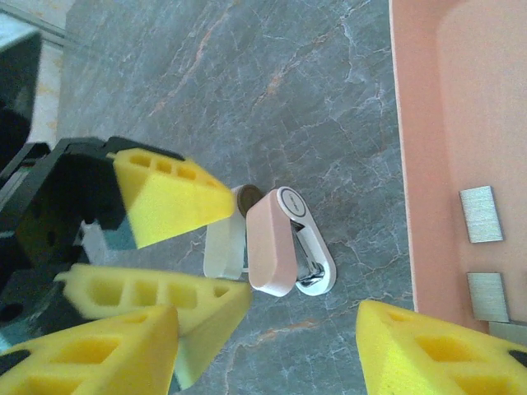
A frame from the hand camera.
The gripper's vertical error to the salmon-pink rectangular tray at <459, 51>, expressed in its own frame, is 0.067 metres up.
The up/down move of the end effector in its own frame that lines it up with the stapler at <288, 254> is 0.029 metres down.
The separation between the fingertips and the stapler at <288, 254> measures 0.076 metres.
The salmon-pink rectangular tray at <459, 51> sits 0.152 metres from the gripper's fingertips.
